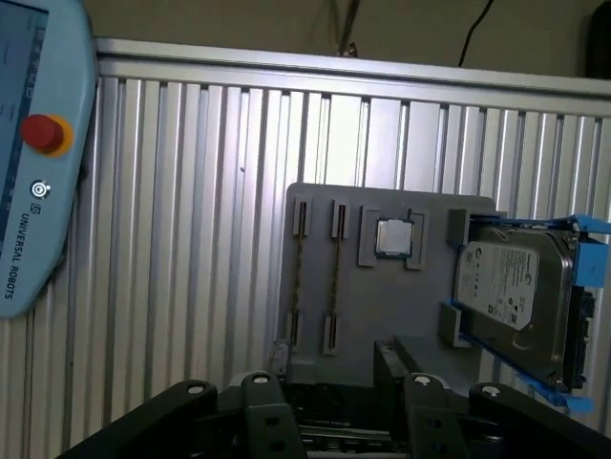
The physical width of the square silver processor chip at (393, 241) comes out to 3.3 centimetres.
